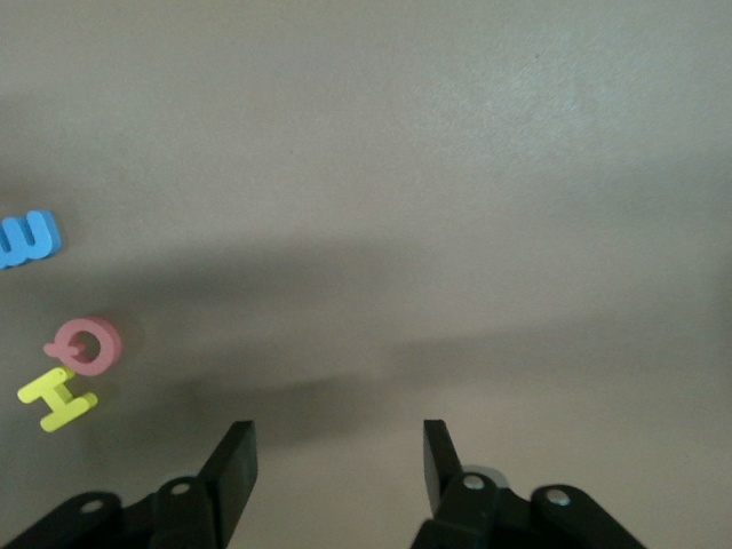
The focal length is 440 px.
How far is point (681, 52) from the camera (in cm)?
21.1
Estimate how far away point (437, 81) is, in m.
0.216
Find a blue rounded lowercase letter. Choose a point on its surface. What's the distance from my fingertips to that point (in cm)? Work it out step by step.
Where the fingertips would meet: at (339, 437), depth ≈ 16.4 cm
Blue rounded lowercase letter: at (25, 238), depth ≈ 22.8 cm
Forward = object depth − fingertip depth = 22.8 − 16.4 = 6.4 cm
Right of the fingertips ≈ -16.7 cm
Down from the fingertips ≈ -7.9 cm
Straight-line distance = √(forward² + right² + down²) = √(6.4² + (-16.7)² + (-7.9)²) = 19.6 cm
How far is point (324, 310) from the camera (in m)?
0.238
